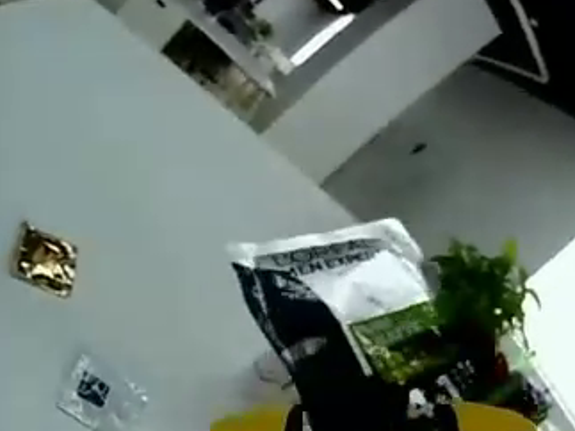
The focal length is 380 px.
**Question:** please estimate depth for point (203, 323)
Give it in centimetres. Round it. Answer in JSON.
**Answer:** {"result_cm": 39}

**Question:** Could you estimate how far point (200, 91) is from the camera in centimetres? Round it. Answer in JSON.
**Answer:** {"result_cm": 103}

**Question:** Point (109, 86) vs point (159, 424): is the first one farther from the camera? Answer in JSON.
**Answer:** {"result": true}

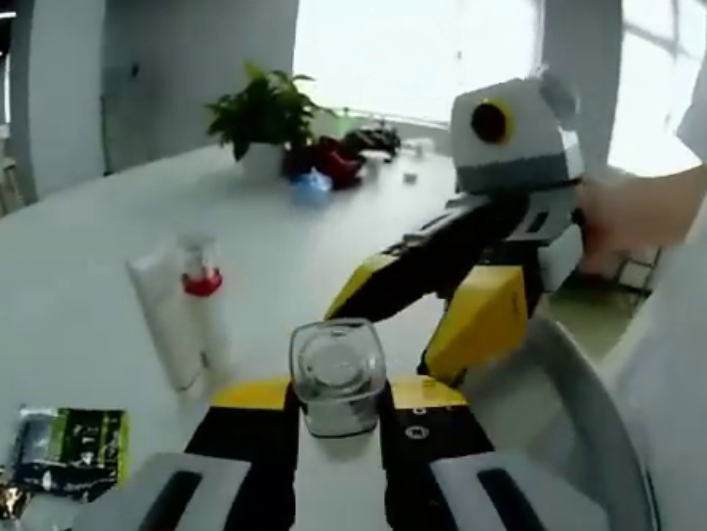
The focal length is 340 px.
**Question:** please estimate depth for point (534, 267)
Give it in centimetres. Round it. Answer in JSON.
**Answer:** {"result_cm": 12}

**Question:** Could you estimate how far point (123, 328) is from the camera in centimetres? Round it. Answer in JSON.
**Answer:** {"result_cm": 38}

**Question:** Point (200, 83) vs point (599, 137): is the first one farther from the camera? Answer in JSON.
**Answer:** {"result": true}

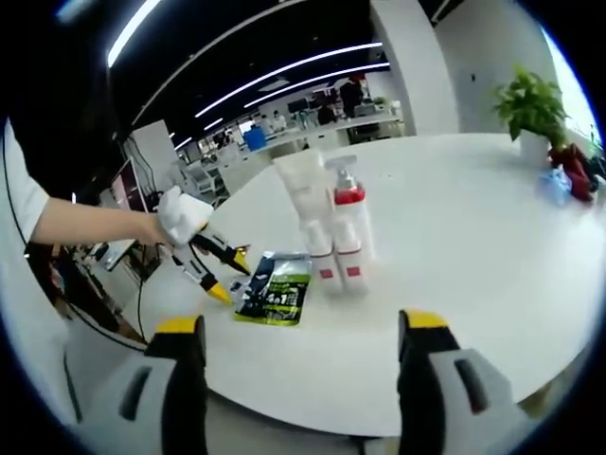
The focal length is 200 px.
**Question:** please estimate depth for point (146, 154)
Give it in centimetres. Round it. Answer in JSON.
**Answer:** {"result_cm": 325}

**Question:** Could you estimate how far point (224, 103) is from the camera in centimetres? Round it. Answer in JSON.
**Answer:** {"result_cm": 448}

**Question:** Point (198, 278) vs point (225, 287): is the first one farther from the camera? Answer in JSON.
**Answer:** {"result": false}

